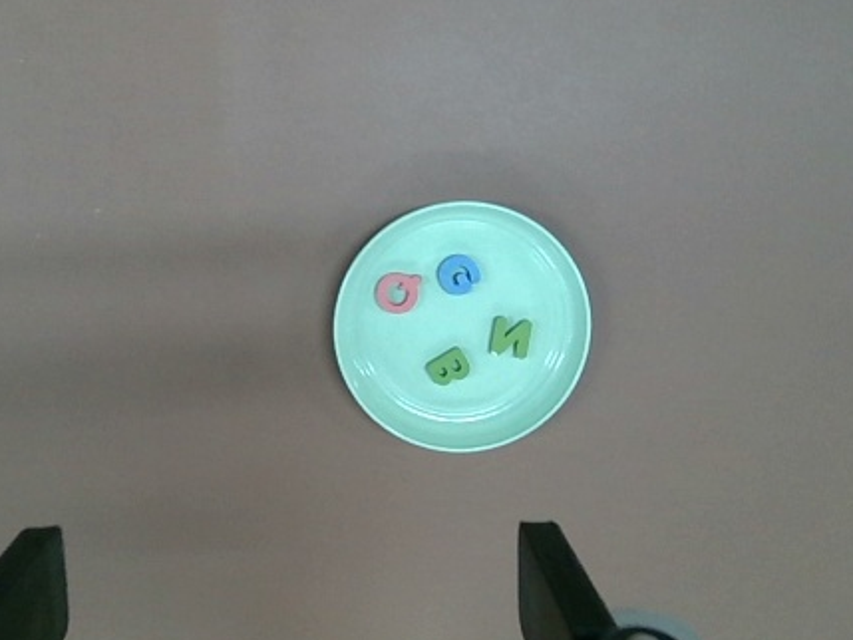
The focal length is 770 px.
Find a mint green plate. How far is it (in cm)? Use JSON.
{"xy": [464, 354], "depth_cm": 61.4}
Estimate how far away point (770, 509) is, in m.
0.634
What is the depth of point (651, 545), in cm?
64.0
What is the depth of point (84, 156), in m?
0.603
